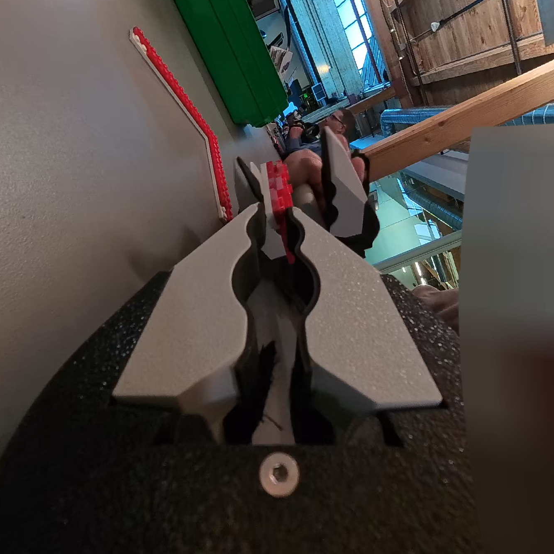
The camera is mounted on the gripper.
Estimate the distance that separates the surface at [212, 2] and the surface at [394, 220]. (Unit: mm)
4289
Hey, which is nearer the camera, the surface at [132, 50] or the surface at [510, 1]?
surface at [132, 50]
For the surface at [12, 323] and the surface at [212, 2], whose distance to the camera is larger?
surface at [212, 2]
